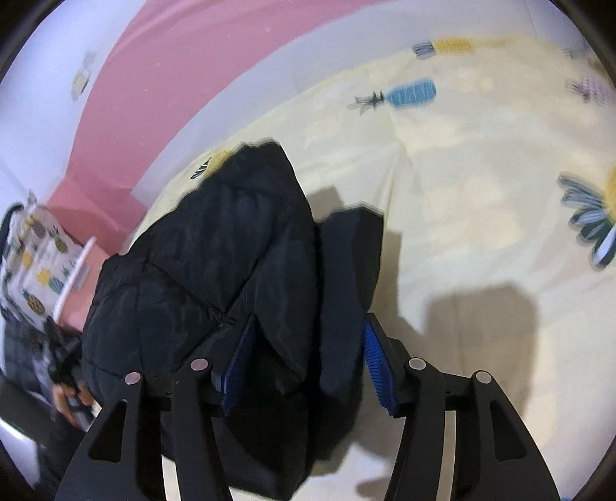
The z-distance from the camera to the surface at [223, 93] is 53.6 centimetres.
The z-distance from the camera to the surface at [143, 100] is 52.0 centimetres.
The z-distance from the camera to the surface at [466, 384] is 6.3 centimetres.
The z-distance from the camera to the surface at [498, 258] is 12.9 centimetres.
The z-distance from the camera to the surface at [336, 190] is 26.8 centimetres.
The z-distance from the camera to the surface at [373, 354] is 9.3 centimetres.
